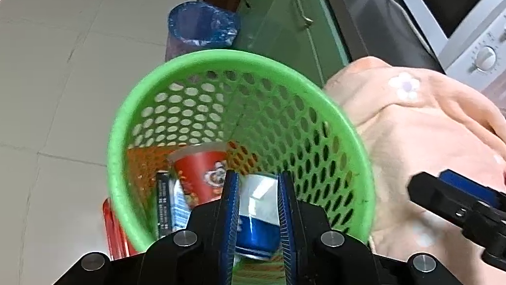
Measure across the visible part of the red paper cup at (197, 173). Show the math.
Actual size ≈ 6.6 cm
Edge pixels: (179, 180), (226, 165)
Apparent size = √((226 - 179)² + (180 - 165)²) = 49 px
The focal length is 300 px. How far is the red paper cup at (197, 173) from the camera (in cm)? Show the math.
Depth = focal length · actual size / apparent size = 300 · 6.6 / 49 = 40.4 cm
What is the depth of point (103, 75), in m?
1.059
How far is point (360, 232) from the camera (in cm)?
26.4
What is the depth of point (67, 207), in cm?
75.1
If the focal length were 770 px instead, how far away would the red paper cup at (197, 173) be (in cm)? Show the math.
Depth = focal length · actual size / apparent size = 770 · 6.6 / 49 = 103.7 cm
